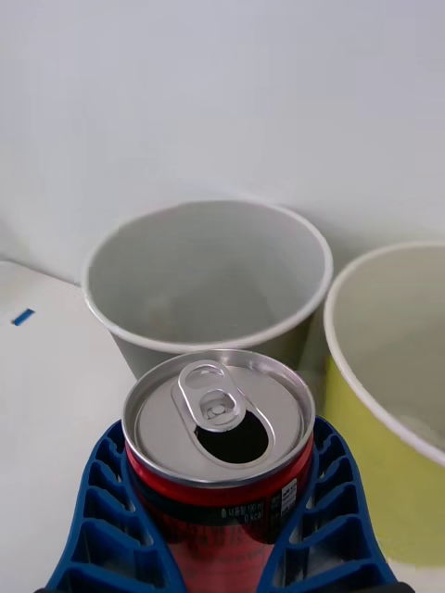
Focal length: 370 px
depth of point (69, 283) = 0.657 meters.
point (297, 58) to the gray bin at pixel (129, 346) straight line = 0.252 meters.
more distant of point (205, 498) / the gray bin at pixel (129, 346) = The gray bin at pixel (129, 346).
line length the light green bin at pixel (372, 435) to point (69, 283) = 0.582 meters.
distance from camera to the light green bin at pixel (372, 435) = 0.215 meters.
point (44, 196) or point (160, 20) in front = Point (160, 20).
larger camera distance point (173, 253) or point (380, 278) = Point (173, 253).
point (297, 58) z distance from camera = 0.277 meters.
